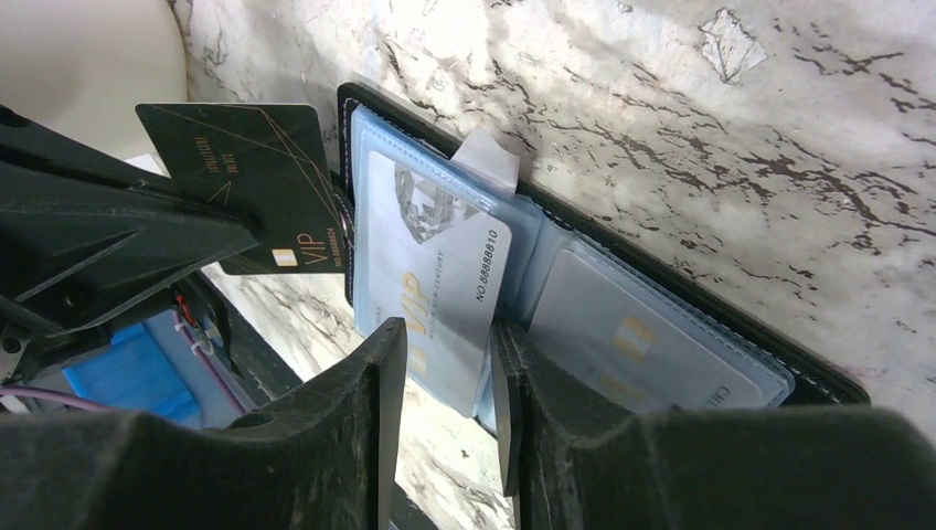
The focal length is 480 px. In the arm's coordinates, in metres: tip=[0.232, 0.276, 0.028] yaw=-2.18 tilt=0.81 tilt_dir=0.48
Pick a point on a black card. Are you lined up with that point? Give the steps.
Black card: pixel (259, 183)
Going straight down, the gripper lands at: (455, 323)
Offset right in the picture ≈ -0.078 m
Offset up in the picture ≈ 0.031 m
Picture right, in the arm's axes = (cos(yaw), sin(yaw)) = (cos(-2.18), sin(-2.18)) = (-0.572, -0.820)
Picture up, in the arm's axes = (-sin(yaw), cos(yaw)) = (0.820, -0.572)
Move = offset right * picture right + offset up * picture up = -0.078 * (-0.572, -0.820) + 0.031 * (0.820, -0.572) = (0.070, 0.046) m
Target = tip + move = (0.232, 0.276) + (0.070, 0.046) = (0.302, 0.322) m
Length of the move = sqrt(0.070^2 + 0.046^2) = 0.084 m
Lined up (within 0.02 m)? 0.084 >= 0.02, so no
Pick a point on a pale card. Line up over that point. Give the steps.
Pale card: pixel (431, 266)
Going straight down, the gripper lands at: (455, 323)
Offset right in the picture ≈ -0.008 m
Offset up in the picture ≈ 0.017 m
Picture right, in the arm's axes = (cos(yaw), sin(yaw)) = (cos(-2.18), sin(-2.18)) = (-0.572, -0.820)
Picture up, in the arm's axes = (-sin(yaw), cos(yaw)) = (0.820, -0.572)
Move = offset right * picture right + offset up * picture up = -0.008 * (-0.572, -0.820) + 0.017 * (0.820, -0.572) = (0.019, -0.003) m
Target = tip + move = (0.232, 0.276) + (0.019, -0.003) = (0.251, 0.273) m
Length of the move = sqrt(0.019^2 + (-0.003)^2) = 0.019 m
Lined up before moving (within 0.02 m)? 0.019 < 0.02, so yes
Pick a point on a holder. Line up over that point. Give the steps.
Holder: pixel (538, 247)
Going straight down, the gripper lands at: (455, 323)
Offset right in the picture ≈ 0.026 m
Offset up in the picture ≈ 0.034 m
Picture right, in the arm's axes = (cos(yaw), sin(yaw)) = (cos(-2.18), sin(-2.18)) = (-0.572, -0.820)
Picture up, in the arm's axes = (-sin(yaw), cos(yaw)) = (0.820, -0.572)
Move = offset right * picture right + offset up * picture up = 0.026 * (-0.572, -0.820) + 0.034 * (0.820, -0.572) = (0.013, -0.041) m
Target = tip + move = (0.232, 0.276) + (0.013, -0.041) = (0.245, 0.235) m
Length of the move = sqrt(0.013^2 + (-0.041)^2) = 0.043 m
Lined up before moving (within 0.02 m)? 0.043 >= 0.02, so no
